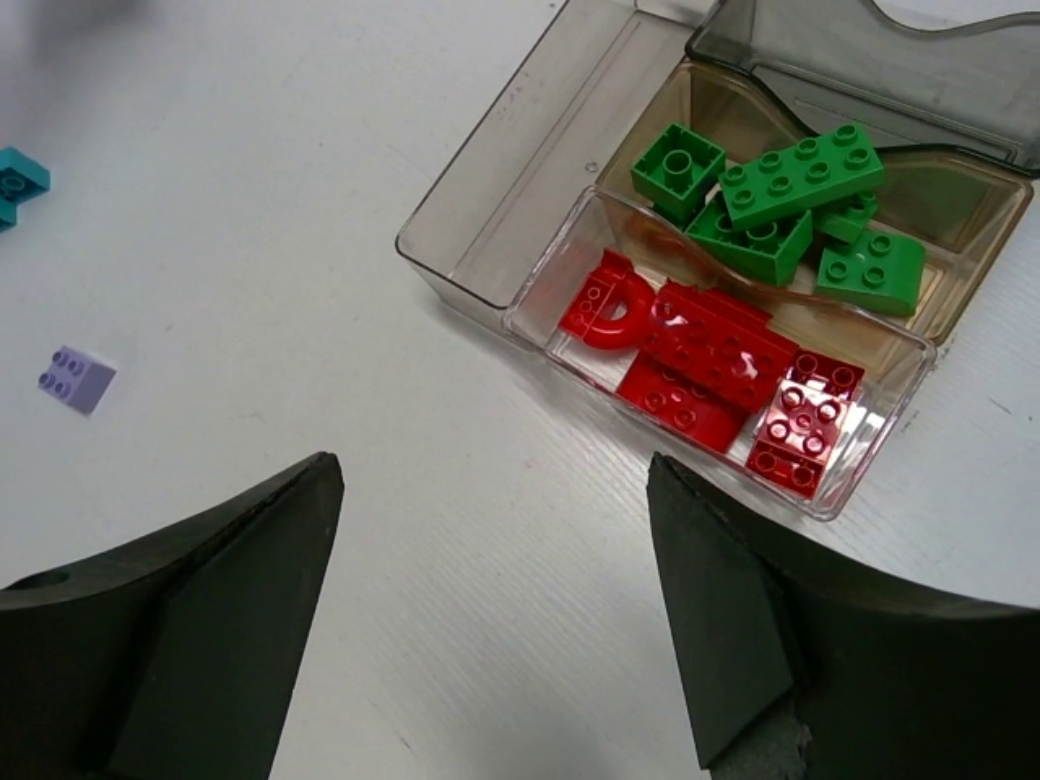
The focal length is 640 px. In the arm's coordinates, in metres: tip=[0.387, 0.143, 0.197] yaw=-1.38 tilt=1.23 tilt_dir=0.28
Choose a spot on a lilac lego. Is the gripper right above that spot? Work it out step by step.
Lilac lego: pixel (77, 381)
Going straight down, the gripper lands at: (593, 547)
Error right in the picture: about -0.327 m
Error up in the picture: about 0.108 m
Picture right, in the arm's axes = (cos(yaw), sin(yaw)) = (cos(-1.38), sin(-1.38)) = (0.190, -0.982)
Picture up, in the arm's axes = (-sin(yaw), cos(yaw)) = (0.982, 0.190)
Move = error right * picture right + error up * picture up = -0.327 * (0.190, -0.982) + 0.108 * (0.982, 0.190) = (0.044, 0.342) m
New position = tip + move = (0.387, 0.143) + (0.044, 0.342) = (0.431, 0.485) m
Length of the move = sqrt(0.044^2 + 0.342^2) = 0.345 m
Lined up (within 0.02 m)? 0.345 >= 0.02, so no
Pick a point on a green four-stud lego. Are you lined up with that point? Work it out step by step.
Green four-stud lego: pixel (684, 163)
Going straight down, the gripper lands at: (593, 547)
Error right in the picture: about 0.057 m
Error up in the picture: about 0.173 m
Picture right, in the arm's axes = (cos(yaw), sin(yaw)) = (cos(-1.38), sin(-1.38)) = (0.190, -0.982)
Picture up, in the arm's axes = (-sin(yaw), cos(yaw)) = (0.982, 0.190)
Move = error right * picture right + error up * picture up = 0.057 * (0.190, -0.982) + 0.173 * (0.982, 0.190) = (0.181, -0.023) m
New position = tip + move = (0.387, 0.143) + (0.181, -0.023) = (0.568, 0.120) m
Length of the move = sqrt(0.181^2 + (-0.023)^2) = 0.182 m
Lined up (within 0.02 m)? 0.182 >= 0.02, so no
